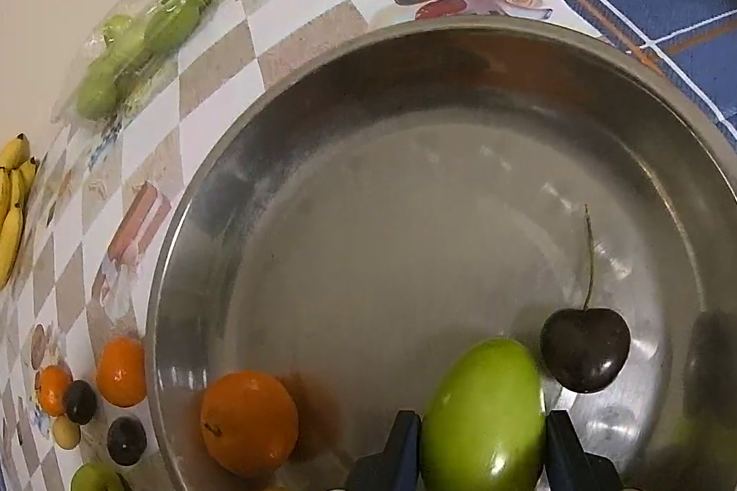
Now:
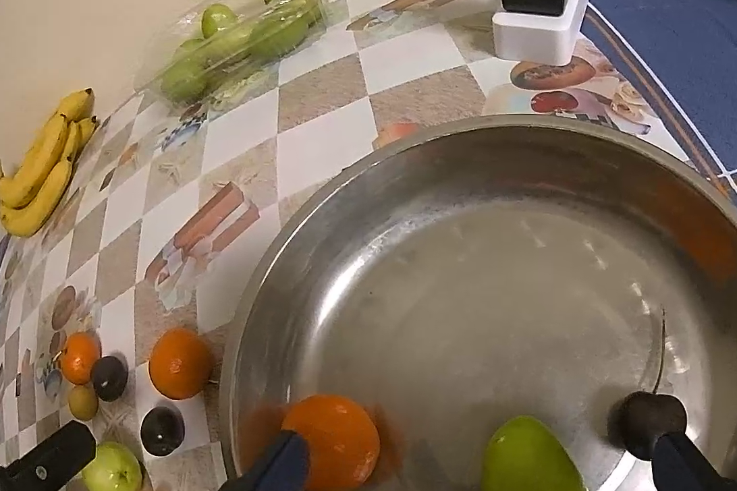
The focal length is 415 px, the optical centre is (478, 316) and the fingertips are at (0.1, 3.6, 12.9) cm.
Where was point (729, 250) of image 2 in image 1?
[653, 119]
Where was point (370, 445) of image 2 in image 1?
[284, 417]
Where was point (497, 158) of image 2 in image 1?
[369, 79]
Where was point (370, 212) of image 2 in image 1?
[253, 172]
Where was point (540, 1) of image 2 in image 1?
out of view
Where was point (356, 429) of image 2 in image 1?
[267, 403]
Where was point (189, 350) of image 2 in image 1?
[128, 355]
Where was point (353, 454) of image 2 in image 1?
[266, 429]
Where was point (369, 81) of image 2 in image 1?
[257, 43]
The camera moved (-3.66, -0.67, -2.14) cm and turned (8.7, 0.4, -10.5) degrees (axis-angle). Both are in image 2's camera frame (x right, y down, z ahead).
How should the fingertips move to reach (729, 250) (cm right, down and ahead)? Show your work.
Same point in image 1: (653, 119)
Lens distortion: too large to triangulate
Depth: about 14.4 cm
Right of the camera: about 10.2 cm
Down from the camera: about -2.7 cm
Offset = (right, down, depth) - fingertips = (10.2, -2.7, 14.4) - (0.1, 3.6, 12.9) = (10.1, -6.3, 1.5) cm
Between the fingers? no
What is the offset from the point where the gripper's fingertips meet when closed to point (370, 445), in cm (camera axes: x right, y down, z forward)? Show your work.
Same point in image 1: (284, 417)
Lens distortion: too large to triangulate
Depth: about 14.7 cm
Right of the camera: about -4.1 cm
Down from the camera: about 4.8 cm
Offset = (right, down, depth) - fingertips = (-4.1, 4.8, 14.7) - (0.1, 3.6, 12.9) = (-4.2, 1.2, 1.8) cm
Between the fingers? maybe
